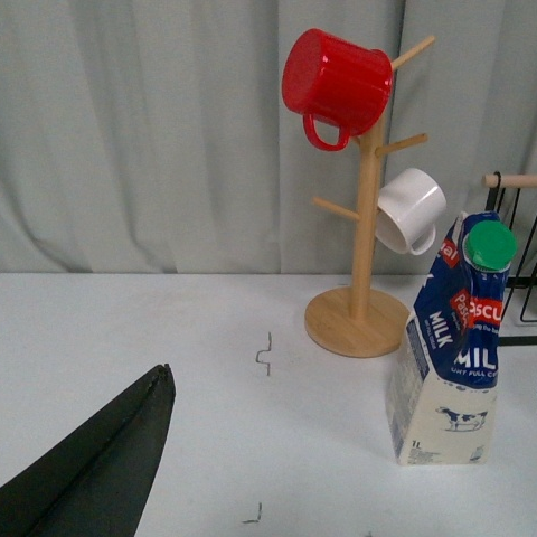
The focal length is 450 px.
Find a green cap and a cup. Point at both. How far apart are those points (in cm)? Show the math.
Green cap: at (490, 245), depth: about 26.5 cm
Cup: at (411, 201), depth: about 44.7 cm
Difference across the image: about 5.6 cm
Depth difference = 44.7 - 26.5 = 18.2 cm
Distance = sqrt(difference across the image^2 + depth difference^2) = sqrt(5.6^2 + 18.2^2) = 19.0 cm
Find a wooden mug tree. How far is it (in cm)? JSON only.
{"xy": [356, 321], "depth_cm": 50.9}
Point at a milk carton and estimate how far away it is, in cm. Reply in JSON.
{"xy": [443, 383], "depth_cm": 29.7}
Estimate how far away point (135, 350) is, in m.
0.484
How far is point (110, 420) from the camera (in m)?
0.079
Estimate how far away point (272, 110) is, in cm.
47.6
